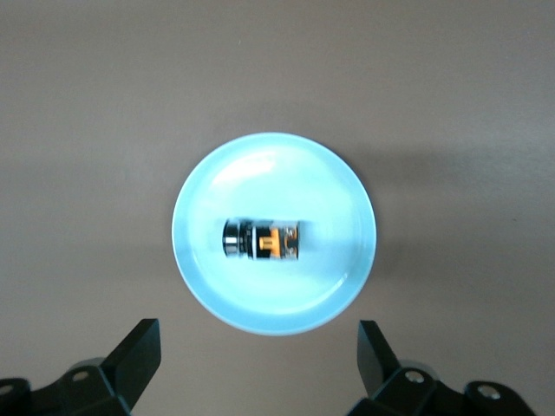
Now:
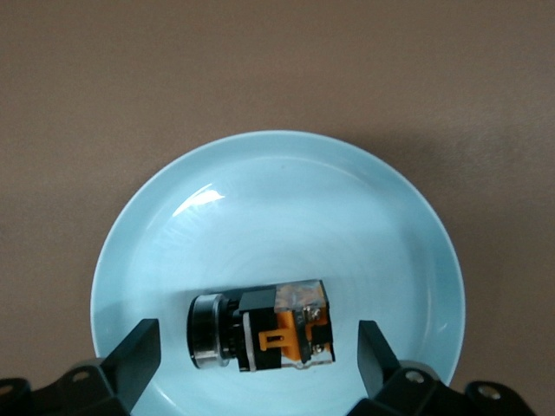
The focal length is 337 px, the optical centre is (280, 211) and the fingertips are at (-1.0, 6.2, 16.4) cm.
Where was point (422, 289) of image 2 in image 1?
[357, 234]
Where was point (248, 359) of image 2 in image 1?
[252, 251]
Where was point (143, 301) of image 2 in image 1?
[200, 221]
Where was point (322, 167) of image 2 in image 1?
[310, 159]
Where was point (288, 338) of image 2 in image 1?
[274, 243]
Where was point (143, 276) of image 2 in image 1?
[201, 207]
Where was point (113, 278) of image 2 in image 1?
[185, 205]
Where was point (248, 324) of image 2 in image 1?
[255, 233]
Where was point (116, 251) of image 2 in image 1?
[189, 190]
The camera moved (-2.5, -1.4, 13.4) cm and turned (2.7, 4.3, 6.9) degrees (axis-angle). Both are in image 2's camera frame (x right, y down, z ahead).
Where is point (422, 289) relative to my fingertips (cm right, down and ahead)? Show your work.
In image 1: (357, 234)
Lens distortion: small
Without the rotation = (357, 234) rotated by (-2.7, -4.3, -6.9) degrees = (334, 242)
Shift in x = 334 - 422 = -88 px
Pixels from centre = 334 - 280 = 54 px
Depth = (focal length * move right - pixels from centre * move ahead) / shift = (337 * (-2.5) - 54 * 13.4) / (-88) = (-842.5 - 723.6) / (-88) = -1566.1 / (-88) = 17.8 cm
Right of the camera = (x - centre x) * depth / focal length = (422 - 280) * 17.8 / 337 = 7.5 cm
Down from the camera = (y - centre y) * depth / focal length = (289 - 211) * 17.8 / 337 = 4.1 cm
Offset = (right, down, depth) - fingertips = (7.5, 4.1, 17.8) - (-1.0, 6.2, 16.4) = (8.5, -2.1, 1.4) cm
Between the fingers? no
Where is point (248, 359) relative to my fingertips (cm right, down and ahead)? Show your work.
In image 1: (252, 251)
Lens distortion: small
Without the rotation = (252, 251) rotated by (-2.7, -4.3, -6.9) degrees = (232, 272)
Shift in y = 272 - 359 = -87 px
Pixels from centre = 272 - 211 = 61 px
Depth = (focal length * move down - pixels from centre * move ahead) / shift = (337 * (-1.4) - 61 * 13.4) / (-87) = (-471.8 - 817.4) / (-87) = -1289.2 / (-87) = 14.8 cm
Right of the camera = (x - centre x) * depth / focal length = (248 - 280) * 14.8 / 337 = -1.4 cm
Down from the camera = (y - centre y) * depth / focal length = (359 - 211) * 14.8 / 337 = 6.5 cm
Offset = (right, down, depth) - fingertips = (-1.4, 6.5, 14.8) - (-1.0, 6.2, 16.4) = (-0.4, 0.3, -1.6) cm
Between the fingers? yes
